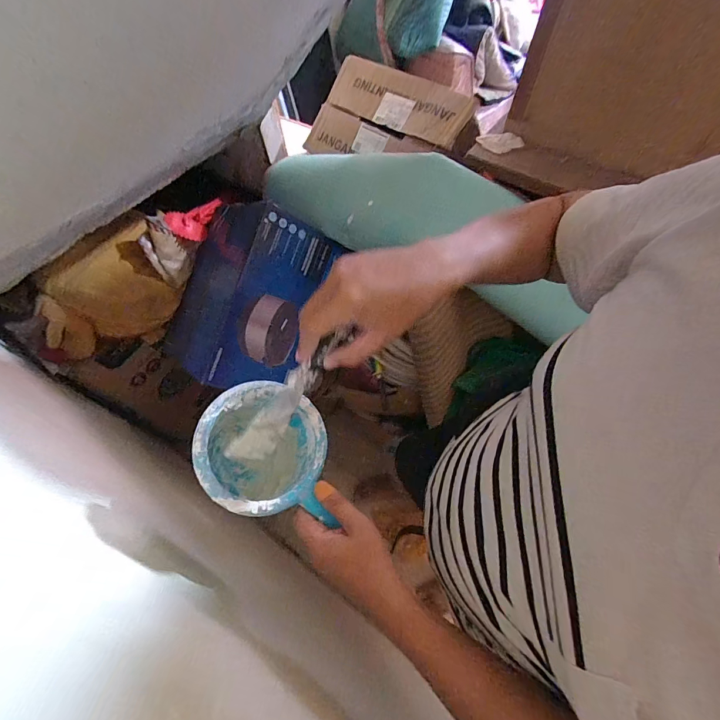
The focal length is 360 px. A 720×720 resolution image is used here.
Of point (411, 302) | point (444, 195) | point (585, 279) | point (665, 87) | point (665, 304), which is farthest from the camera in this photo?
point (444, 195)

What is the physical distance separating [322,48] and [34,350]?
1.37 metres

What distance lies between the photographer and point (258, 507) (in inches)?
14.74

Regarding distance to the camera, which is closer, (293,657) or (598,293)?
(598,293)

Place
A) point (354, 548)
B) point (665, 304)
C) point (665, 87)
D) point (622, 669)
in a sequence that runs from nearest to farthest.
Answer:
point (622, 669), point (665, 304), point (354, 548), point (665, 87)

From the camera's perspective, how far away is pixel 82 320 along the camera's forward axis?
0.84 meters

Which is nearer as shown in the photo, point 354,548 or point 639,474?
point 639,474

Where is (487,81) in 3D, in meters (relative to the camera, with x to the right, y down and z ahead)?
(0.671, -1.463, 1.859)

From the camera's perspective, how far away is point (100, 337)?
888mm

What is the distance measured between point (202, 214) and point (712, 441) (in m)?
1.09

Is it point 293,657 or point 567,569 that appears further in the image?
point 293,657

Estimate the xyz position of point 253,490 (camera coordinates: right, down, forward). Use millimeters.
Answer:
(-141, 171, 475)

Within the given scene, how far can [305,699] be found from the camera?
32.7 cm

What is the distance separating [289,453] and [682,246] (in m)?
0.45

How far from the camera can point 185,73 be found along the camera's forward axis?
0.76 meters

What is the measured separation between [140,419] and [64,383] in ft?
0.77

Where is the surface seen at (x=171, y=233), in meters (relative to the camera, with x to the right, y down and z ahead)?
(-0.467, -0.316, 0.888)

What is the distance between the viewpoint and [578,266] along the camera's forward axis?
13.11 inches

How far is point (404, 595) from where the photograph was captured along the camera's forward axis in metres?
0.34

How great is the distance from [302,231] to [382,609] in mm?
739

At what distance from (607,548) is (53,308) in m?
1.04

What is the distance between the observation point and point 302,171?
32.62 inches

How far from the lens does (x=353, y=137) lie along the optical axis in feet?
3.12
